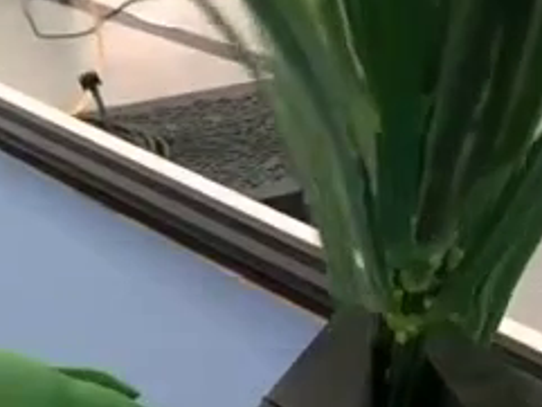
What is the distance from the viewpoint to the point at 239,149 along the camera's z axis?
2.812ft

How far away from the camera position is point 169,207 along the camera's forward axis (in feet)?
1.19

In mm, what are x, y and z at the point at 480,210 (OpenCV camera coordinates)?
(29, 1, 98)

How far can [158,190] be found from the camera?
37.2 cm

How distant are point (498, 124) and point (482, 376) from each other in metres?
0.03

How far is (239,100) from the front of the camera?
941 millimetres

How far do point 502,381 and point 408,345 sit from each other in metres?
0.02

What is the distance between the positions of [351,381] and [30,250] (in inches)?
11.97

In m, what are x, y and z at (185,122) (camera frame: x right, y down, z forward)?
(-0.101, -0.098, 0.893)

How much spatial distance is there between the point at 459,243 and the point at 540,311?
143.1 centimetres

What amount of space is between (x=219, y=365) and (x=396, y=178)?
0.22 m

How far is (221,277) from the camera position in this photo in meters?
0.34

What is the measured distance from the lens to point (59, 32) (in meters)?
2.41

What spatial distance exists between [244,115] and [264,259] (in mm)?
591

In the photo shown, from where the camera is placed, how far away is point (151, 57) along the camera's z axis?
2272 mm

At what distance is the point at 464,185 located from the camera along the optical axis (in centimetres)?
9.6

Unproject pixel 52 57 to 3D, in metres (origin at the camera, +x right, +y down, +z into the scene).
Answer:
(-0.667, -0.450, 2.296)

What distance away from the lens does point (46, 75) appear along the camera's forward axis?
2214mm
